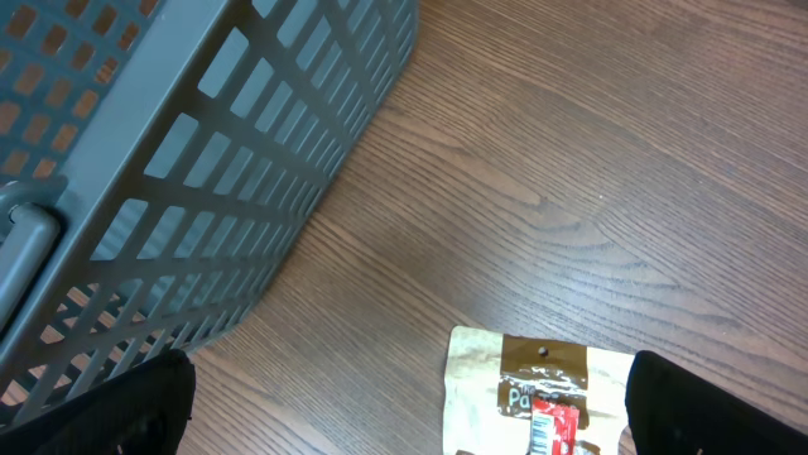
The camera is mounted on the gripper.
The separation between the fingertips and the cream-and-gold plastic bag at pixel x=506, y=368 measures 269 mm.
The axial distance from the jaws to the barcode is 144 mm.
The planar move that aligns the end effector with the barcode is 106 mm to the right and 200 mm down.
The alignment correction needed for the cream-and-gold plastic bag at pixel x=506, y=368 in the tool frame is 83 mm to the right and 179 mm down.
